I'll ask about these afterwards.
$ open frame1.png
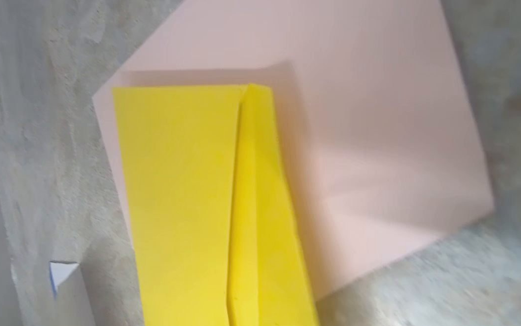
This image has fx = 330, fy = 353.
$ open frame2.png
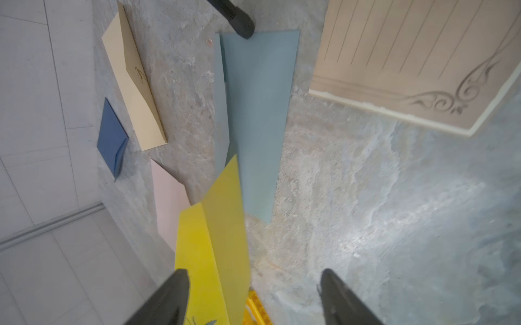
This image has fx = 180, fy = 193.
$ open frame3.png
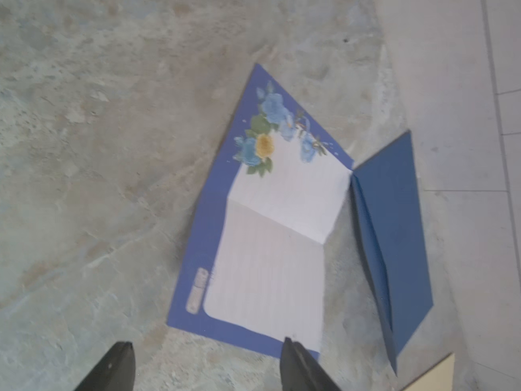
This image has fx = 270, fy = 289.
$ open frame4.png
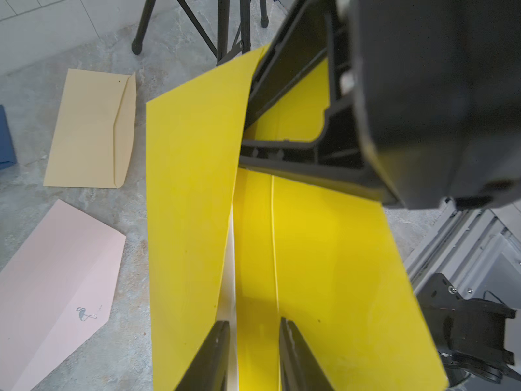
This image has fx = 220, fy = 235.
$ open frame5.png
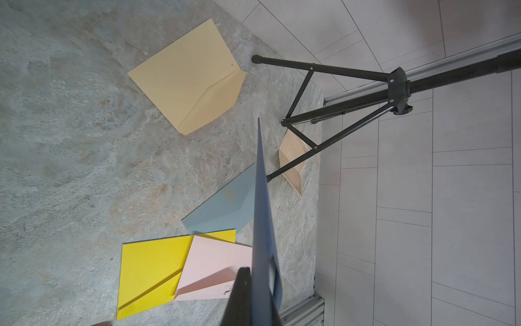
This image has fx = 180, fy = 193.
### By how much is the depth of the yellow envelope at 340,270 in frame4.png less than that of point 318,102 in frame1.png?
5.2 cm

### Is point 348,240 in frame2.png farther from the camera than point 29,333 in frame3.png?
yes

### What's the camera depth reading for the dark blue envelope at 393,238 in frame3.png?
about 30.7 cm

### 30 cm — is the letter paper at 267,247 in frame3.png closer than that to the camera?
yes

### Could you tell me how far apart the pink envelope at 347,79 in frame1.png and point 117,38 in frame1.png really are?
about 16.4 cm

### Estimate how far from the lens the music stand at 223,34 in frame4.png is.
about 38.2 cm

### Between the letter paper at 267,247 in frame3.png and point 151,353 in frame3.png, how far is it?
about 10.1 cm

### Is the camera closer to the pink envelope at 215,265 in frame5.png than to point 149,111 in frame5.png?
no

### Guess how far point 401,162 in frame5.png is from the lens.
about 56.1 cm

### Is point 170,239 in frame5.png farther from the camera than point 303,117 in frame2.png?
yes

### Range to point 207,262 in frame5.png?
about 37.1 cm

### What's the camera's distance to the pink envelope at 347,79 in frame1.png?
about 13.5 cm

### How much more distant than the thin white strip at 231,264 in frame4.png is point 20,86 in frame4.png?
about 26.4 cm

